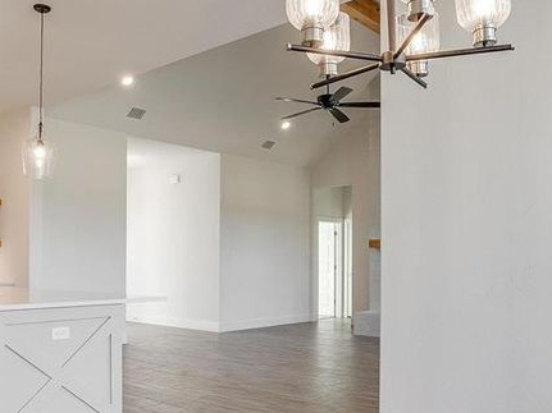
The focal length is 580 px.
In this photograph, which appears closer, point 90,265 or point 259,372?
point 259,372

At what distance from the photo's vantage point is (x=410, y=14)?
2137mm

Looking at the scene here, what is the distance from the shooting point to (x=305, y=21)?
2.40 metres

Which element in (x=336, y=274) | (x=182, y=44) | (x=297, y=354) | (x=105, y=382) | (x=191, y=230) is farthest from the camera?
(x=336, y=274)

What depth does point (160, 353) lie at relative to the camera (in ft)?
23.7

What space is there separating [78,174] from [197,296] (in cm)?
305

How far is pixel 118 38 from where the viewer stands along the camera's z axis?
16.4 feet

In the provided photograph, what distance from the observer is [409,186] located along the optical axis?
3642 mm

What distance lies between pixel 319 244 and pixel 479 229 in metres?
8.70

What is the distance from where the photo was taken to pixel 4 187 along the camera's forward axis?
24.4 feet

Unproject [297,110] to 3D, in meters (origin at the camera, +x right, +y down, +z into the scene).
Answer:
(0.33, -1.45, 9.25)

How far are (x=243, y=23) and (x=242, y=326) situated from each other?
606 cm

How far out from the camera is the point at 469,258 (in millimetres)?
3369

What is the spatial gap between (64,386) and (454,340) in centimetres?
242

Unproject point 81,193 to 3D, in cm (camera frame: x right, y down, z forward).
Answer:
(-259, -15, 778)

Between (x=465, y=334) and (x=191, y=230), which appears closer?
(x=465, y=334)

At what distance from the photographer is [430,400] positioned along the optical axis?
341 centimetres

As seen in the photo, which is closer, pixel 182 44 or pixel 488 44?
pixel 488 44

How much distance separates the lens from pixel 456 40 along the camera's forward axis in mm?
3541

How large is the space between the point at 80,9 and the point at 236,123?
4743 millimetres

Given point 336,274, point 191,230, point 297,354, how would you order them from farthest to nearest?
point 336,274, point 191,230, point 297,354

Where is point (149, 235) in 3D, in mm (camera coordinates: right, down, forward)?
(-2366, 574, 10840)

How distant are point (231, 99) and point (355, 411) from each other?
5.30 metres
